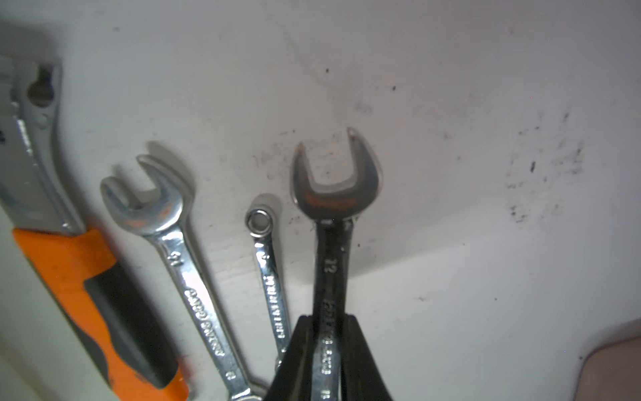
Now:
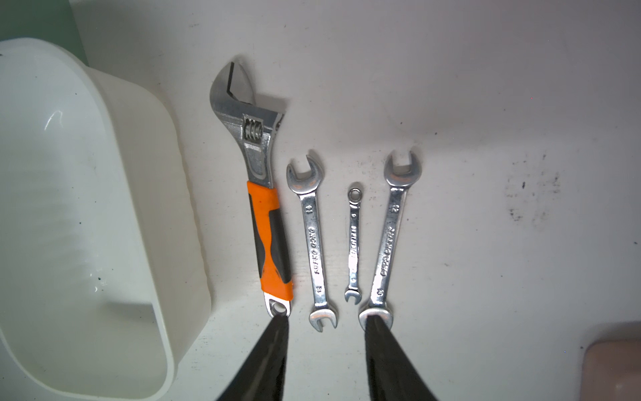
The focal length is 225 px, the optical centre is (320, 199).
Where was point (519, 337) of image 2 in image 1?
[513, 363]
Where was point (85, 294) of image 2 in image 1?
out of view
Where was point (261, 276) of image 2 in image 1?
[112, 386]
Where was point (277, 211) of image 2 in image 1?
[110, 272]
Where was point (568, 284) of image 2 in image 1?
[575, 293]
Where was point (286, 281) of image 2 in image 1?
[165, 381]
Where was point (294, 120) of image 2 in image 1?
[90, 78]
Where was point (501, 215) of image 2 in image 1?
[499, 217]
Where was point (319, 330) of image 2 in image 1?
out of view
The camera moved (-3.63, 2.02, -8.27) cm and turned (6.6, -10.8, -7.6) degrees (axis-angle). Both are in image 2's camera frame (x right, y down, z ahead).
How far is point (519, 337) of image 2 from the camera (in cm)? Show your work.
In image 1: (513, 363)
Lens distortion: small, but non-square pixels can throw off triangulation
Depth ≈ 18.7 cm
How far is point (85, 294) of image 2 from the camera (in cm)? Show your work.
In image 1: out of view, so can't triangulate
Depth ≈ 23.8 cm
